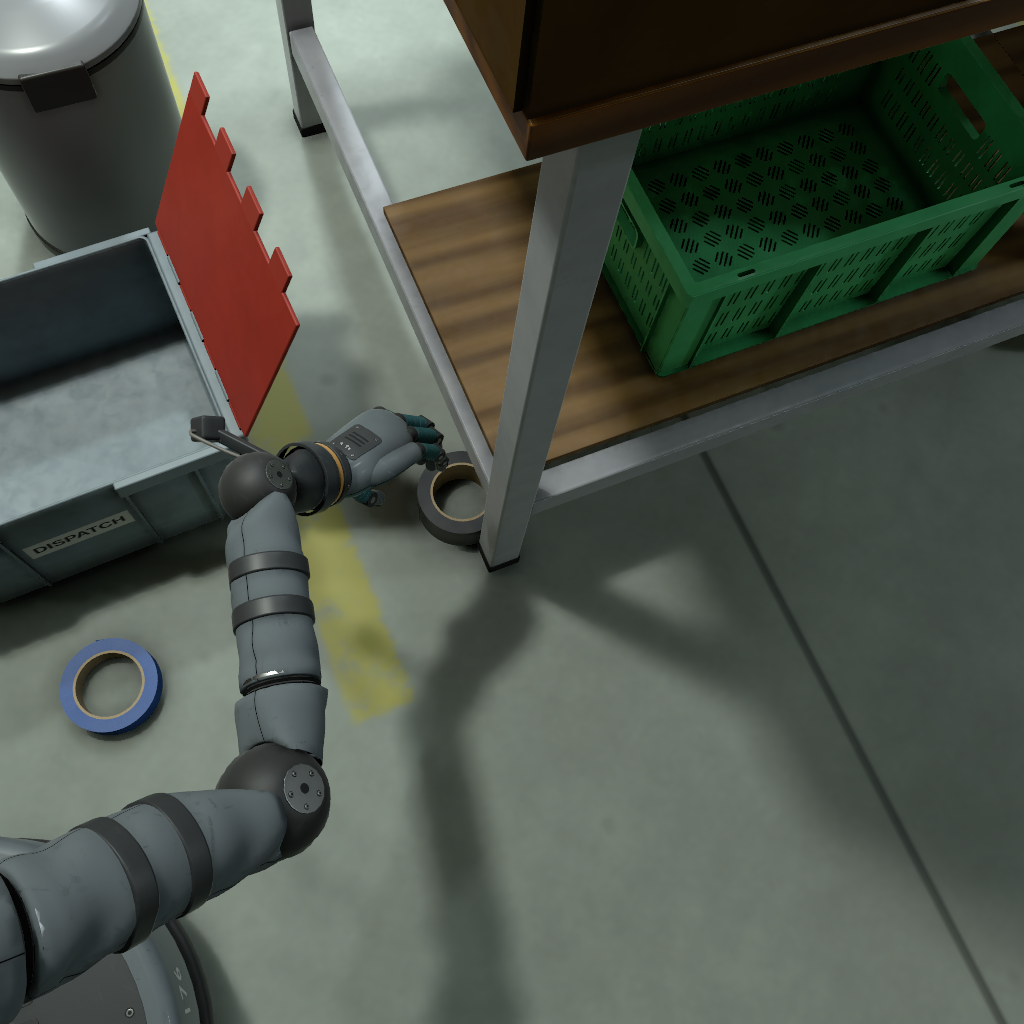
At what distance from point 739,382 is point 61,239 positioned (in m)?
0.927

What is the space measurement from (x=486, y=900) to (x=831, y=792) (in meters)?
0.445

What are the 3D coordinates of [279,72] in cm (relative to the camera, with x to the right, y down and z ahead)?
(-36.7, -69.4, 153.0)

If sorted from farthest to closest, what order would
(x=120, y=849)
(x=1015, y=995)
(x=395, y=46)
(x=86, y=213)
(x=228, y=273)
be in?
(x=395, y=46) → (x=86, y=213) → (x=1015, y=995) → (x=228, y=273) → (x=120, y=849)

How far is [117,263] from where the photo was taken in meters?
1.191

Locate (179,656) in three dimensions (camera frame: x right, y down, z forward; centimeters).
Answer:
(-40.9, 17.8, 119.2)

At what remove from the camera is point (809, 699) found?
1.241 metres

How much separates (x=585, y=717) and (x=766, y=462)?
0.445 metres

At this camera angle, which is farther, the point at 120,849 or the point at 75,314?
the point at 75,314

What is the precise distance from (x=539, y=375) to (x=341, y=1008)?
75.0 centimetres

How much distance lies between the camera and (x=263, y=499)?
77.6cm

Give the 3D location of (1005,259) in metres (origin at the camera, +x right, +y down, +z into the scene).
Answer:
(0.639, -0.327, 1.254)

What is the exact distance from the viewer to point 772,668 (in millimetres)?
1251

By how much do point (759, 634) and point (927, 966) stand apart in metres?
0.428

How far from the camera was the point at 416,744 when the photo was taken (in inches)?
46.42

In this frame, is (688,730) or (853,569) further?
(853,569)

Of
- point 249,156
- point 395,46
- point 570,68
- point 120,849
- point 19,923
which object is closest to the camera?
point 570,68

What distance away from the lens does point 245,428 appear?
107.4 cm

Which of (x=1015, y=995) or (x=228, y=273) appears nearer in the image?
(x=228, y=273)

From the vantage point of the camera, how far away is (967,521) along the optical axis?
1.351 meters

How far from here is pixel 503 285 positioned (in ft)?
3.854

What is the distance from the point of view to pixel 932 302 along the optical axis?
4.002 feet

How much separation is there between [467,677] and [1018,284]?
0.864 meters
